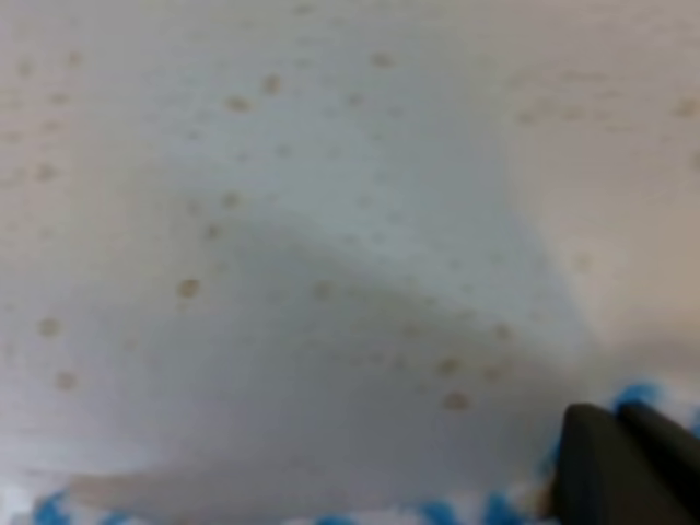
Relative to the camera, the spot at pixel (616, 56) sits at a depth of 13.0 cm.
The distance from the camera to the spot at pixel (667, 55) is 12.7 cm.
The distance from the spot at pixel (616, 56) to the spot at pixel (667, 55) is 0.9 cm.
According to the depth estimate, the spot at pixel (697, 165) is 12.9 cm from the camera.
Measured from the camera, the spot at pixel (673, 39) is 12.7 cm away.
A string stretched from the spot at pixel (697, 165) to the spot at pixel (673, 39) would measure 2.4 cm.
